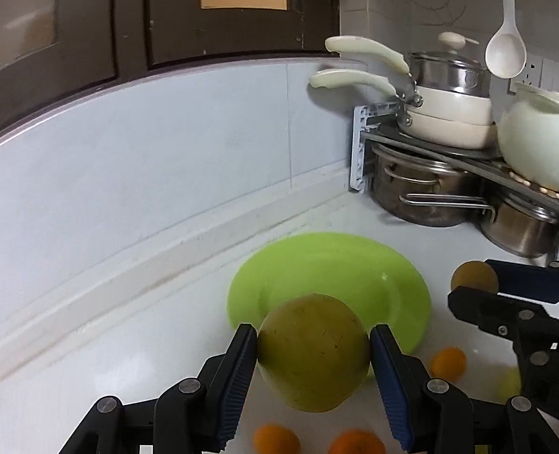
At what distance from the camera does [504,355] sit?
0.218 m

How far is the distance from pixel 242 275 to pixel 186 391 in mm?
269

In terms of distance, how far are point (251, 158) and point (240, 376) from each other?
0.352 metres

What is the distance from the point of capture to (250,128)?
0.385 m

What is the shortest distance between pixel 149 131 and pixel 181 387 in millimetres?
302

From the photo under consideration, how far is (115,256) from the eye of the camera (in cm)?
32.6

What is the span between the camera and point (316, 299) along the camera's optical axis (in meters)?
0.116

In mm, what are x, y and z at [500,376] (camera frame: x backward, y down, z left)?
(-199, 146, -218)

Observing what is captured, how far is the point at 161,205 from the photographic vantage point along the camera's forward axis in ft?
1.136

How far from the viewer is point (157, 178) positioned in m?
0.330

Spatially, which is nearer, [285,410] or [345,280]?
[285,410]

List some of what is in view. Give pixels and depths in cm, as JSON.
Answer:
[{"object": "white counter", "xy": [126, 362], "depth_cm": 26.2}, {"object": "green plate", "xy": [317, 266], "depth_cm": 36.4}, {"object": "large yellow-green fruit", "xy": [314, 352], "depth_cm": 9.8}, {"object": "white desk", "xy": [150, 362], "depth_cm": 26.3}]

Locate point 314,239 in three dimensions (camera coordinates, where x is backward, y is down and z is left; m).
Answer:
(-0.392, 0.017, -0.047)

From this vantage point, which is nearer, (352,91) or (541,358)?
(541,358)

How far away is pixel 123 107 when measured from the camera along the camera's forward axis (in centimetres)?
26.9

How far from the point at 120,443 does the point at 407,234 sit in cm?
44.2

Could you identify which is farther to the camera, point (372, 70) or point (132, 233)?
point (372, 70)

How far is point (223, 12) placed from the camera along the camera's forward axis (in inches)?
13.37
